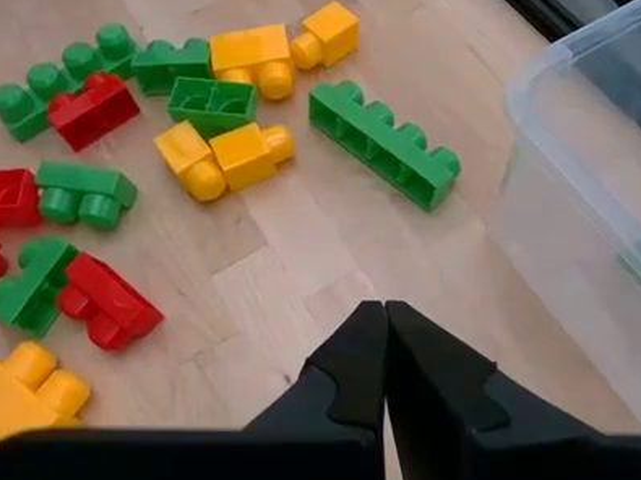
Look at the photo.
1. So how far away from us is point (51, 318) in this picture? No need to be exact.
365 mm
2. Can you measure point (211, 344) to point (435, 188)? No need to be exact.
186 mm
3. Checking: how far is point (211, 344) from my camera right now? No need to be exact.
356 mm
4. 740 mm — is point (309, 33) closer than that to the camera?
yes
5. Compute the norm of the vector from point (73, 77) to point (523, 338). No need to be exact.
405 mm
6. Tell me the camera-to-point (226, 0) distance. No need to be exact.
491 mm
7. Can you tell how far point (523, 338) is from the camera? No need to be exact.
345 mm
